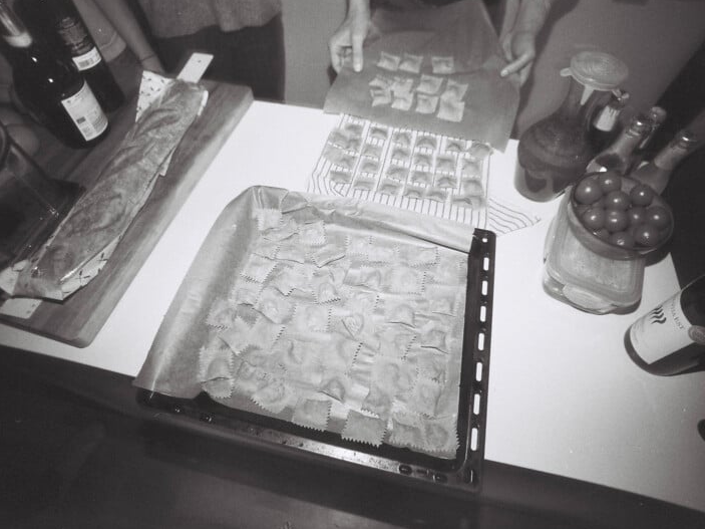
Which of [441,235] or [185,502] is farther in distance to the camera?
[185,502]

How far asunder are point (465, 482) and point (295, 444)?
0.25 metres

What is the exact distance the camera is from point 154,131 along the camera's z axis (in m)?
0.85

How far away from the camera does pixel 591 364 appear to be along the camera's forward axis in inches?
25.9

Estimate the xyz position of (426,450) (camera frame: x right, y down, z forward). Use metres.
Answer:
(0.11, 0.27, 0.58)

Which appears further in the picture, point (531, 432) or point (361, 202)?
point (361, 202)

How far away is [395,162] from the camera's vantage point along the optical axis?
0.91m

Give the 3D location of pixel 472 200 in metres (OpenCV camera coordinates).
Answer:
(0.26, -0.14, 0.84)

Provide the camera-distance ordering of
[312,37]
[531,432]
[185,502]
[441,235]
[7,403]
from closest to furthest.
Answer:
[531,432] → [441,235] → [185,502] → [7,403] → [312,37]

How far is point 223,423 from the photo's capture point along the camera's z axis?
0.60 m

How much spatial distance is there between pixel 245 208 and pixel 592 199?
0.62 meters

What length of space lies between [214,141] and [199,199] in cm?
16

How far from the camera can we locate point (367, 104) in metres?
1.02

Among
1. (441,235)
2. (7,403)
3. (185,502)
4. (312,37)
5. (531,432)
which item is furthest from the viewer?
(312,37)

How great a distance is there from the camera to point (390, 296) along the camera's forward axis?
2.39 ft

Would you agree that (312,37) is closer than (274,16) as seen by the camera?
No

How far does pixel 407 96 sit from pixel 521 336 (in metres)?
0.68

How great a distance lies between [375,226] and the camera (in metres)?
0.78

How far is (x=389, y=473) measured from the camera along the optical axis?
0.56 meters

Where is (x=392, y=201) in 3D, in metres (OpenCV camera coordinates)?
(0.09, -0.14, 0.86)

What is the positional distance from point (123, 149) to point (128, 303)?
1.11ft

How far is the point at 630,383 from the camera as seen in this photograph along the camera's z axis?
25.1 inches

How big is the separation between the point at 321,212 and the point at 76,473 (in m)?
0.98
